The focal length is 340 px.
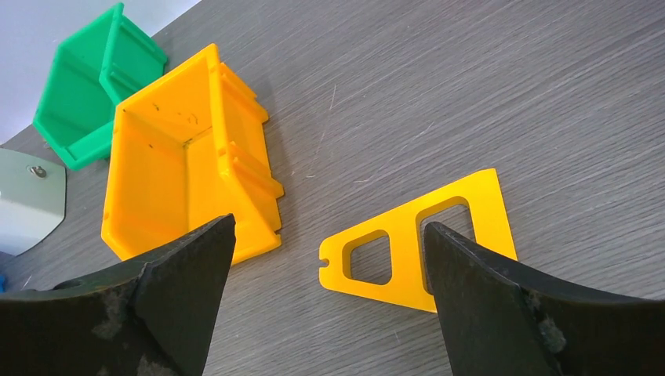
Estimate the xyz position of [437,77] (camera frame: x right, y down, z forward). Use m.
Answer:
(0.084, -0.092, 0.276)

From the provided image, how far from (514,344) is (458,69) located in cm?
24.2

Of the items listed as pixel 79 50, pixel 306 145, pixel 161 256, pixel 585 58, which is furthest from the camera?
pixel 79 50

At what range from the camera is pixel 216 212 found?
316 millimetres

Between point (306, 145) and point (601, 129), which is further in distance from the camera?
point (306, 145)

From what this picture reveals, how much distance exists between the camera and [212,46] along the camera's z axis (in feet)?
0.952

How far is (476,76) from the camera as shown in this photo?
26.1 centimetres

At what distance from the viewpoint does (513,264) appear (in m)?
0.095

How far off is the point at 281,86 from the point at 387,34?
0.116 m

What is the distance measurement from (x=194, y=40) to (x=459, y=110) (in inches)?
15.08

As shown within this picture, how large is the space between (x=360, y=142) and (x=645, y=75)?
7.52 inches

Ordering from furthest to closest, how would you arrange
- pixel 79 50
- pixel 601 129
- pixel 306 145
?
pixel 79 50, pixel 306 145, pixel 601 129

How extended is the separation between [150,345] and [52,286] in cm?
41.6

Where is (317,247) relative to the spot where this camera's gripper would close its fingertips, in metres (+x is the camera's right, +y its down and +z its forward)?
(-0.010, 0.028, 0.112)

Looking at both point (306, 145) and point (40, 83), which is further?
point (40, 83)

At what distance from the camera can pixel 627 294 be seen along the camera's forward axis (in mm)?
175

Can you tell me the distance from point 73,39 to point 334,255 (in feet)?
1.533

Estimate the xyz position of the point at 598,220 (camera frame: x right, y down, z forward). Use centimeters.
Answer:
(15.1, 1.8, 19.2)

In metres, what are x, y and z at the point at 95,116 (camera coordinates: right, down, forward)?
(-0.325, -0.099, 0.456)

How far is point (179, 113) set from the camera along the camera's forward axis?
33.3 cm

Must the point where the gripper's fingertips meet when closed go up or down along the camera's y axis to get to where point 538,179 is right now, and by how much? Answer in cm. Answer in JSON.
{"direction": "up", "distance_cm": 2.3}

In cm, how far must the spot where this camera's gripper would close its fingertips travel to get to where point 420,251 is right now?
9.0

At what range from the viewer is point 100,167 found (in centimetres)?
44.0

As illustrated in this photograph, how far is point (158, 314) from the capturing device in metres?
0.086

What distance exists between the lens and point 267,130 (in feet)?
1.098

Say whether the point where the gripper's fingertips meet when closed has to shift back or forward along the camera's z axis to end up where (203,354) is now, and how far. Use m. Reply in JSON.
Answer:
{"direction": "back", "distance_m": 0.032}

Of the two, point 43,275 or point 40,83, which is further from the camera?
point 40,83
